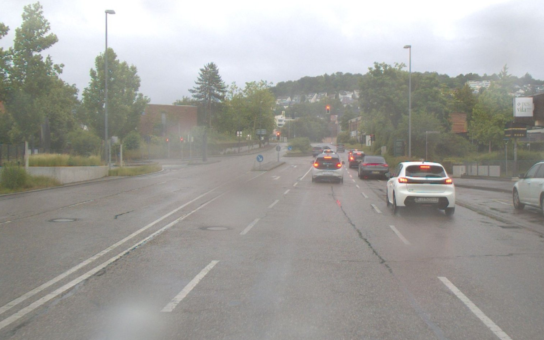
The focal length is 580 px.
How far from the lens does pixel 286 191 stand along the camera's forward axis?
23884 millimetres

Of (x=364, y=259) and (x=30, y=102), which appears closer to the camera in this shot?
(x=364, y=259)

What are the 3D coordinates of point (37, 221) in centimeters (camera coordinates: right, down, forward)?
(-516, 109, 1320)

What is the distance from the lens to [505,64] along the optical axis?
6268 cm

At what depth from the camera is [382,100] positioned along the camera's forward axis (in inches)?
2310

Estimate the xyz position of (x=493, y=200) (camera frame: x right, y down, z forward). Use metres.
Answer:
(7.75, 1.02, 20.06)

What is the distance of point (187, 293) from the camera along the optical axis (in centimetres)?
662

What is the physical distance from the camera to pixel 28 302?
6254mm

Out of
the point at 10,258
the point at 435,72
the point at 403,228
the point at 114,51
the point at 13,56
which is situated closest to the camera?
the point at 10,258

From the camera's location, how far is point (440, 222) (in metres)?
14.0

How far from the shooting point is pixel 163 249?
981 cm

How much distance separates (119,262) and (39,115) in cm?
1859

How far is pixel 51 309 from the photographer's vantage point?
6025 millimetres

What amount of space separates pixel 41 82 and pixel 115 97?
12070 millimetres

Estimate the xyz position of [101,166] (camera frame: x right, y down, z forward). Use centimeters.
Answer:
(-976, -20, 3406)

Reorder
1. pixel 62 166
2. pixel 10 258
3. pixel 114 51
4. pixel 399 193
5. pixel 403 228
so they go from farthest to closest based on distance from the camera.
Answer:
pixel 114 51
pixel 62 166
pixel 399 193
pixel 403 228
pixel 10 258

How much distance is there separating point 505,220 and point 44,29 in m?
20.2

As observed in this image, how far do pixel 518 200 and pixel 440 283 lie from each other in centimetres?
1198

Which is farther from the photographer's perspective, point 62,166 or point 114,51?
point 114,51

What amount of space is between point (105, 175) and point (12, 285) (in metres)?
27.5

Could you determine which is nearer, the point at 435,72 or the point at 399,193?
the point at 399,193

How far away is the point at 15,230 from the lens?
1186 cm

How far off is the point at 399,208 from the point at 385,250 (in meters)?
6.17
